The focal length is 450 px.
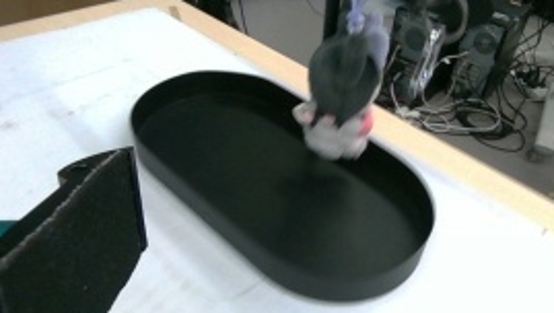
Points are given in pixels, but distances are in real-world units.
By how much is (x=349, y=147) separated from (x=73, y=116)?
0.903ft

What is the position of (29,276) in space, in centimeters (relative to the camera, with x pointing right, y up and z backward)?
(-3.2, -1.6, -6.1)

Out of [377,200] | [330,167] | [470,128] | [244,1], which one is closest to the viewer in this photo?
[377,200]

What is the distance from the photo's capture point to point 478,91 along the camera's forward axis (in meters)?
1.653

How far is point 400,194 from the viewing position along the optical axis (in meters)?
0.380

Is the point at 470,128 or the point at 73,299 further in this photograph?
the point at 470,128

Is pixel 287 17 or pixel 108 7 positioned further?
pixel 287 17

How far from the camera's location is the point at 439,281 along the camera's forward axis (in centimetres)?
32.1

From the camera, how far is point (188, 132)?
1.435ft

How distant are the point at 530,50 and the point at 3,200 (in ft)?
6.784

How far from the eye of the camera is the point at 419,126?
1.568 metres

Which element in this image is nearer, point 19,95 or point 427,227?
point 427,227

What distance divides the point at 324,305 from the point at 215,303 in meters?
0.073

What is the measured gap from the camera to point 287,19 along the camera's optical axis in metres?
2.244

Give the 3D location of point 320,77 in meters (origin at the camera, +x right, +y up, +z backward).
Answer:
(0.031, 0.057, -0.319)

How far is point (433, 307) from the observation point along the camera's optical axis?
0.304 metres

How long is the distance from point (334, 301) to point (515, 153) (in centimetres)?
142.7

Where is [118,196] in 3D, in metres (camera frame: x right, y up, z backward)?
(-0.028, -0.007, -0.083)

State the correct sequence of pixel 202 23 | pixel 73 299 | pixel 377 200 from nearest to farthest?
pixel 73 299, pixel 377 200, pixel 202 23

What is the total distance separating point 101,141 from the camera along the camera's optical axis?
42.3 cm

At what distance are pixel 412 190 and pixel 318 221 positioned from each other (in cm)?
8.5

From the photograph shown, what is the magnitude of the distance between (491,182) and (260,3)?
7.036ft

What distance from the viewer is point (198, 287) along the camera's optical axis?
31.1 cm
